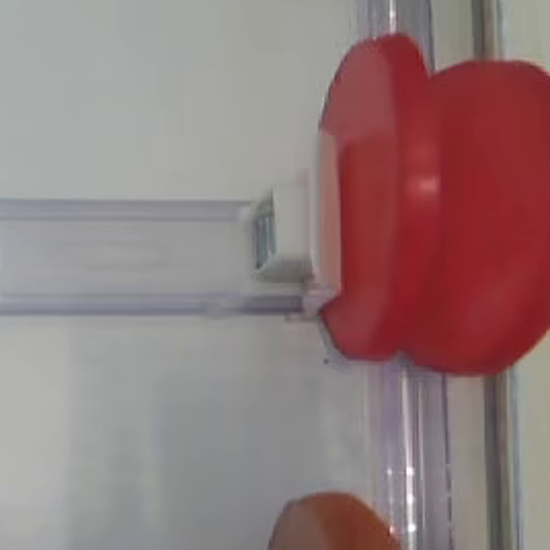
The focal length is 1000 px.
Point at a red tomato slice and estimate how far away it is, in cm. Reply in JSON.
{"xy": [378, 118], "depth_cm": 23.3}
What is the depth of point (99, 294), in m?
0.298
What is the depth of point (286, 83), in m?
0.309
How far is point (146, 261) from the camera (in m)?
0.300
